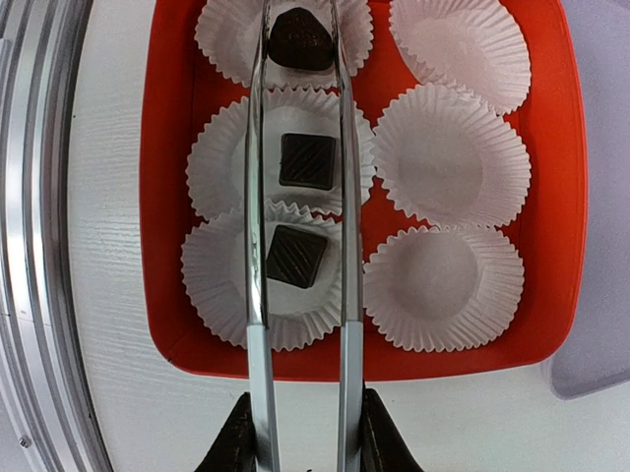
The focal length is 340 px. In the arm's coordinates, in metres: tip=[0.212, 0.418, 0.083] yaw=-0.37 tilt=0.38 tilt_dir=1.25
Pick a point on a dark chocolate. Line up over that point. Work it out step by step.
Dark chocolate: pixel (300, 41)
Going straight down, the gripper lands at: (307, 351)
Offset right in the picture ≈ -0.001 m
Offset up in the picture ≈ 0.137 m
Picture right, in the arm's axes = (cos(yaw), sin(yaw)) = (cos(-0.37), sin(-0.37)) = (0.932, -0.362)
Picture up, in the arm's axes = (-sin(yaw), cos(yaw)) = (0.362, 0.932)
Move = offset right × picture right + offset up × picture up = -0.001 × (0.932, -0.362) + 0.137 × (0.362, 0.932) = (0.049, 0.128) m
New position = tip + move = (0.212, 0.418) + (0.049, 0.128) = (0.261, 0.546) m
Length of the move = √(0.049² + 0.128²) = 0.137 m
Lined up before moving (within 0.02 m)? 0.137 ≥ 0.02, so no
